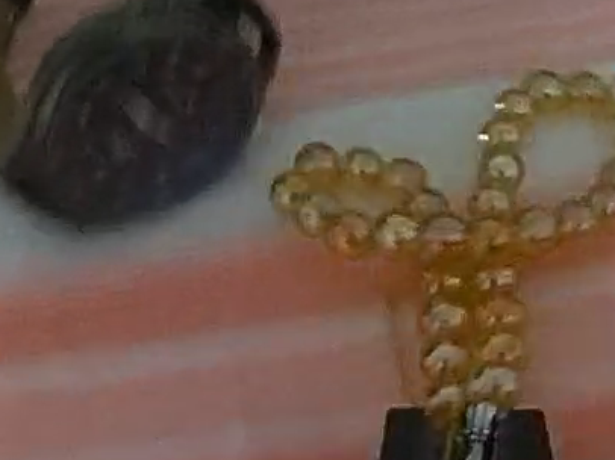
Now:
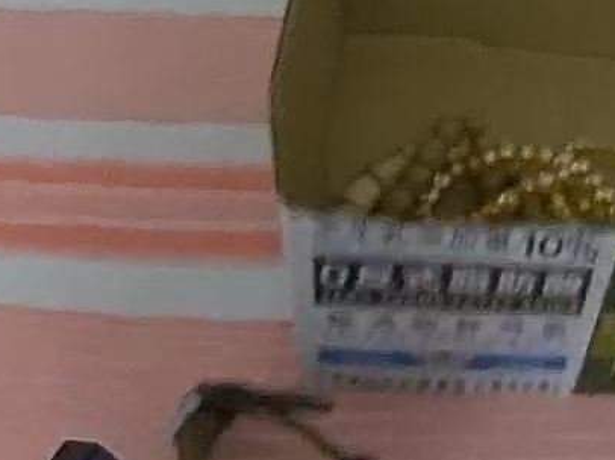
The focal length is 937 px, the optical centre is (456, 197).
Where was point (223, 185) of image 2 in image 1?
out of view
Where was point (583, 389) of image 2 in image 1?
out of view
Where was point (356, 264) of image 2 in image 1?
out of view
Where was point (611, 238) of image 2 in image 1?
out of view
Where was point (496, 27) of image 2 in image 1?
out of view
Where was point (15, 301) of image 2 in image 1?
out of view
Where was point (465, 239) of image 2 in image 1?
out of view
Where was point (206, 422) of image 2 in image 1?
out of view
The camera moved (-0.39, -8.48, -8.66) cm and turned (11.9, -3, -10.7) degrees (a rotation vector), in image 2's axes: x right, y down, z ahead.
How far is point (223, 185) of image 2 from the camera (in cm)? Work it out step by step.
Same point in image 1: out of view, so can't triangulate
Depth ≈ 35.4 cm
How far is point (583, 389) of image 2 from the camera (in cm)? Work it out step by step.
Same point in image 1: out of view, so can't triangulate
Depth ≈ 29.1 cm
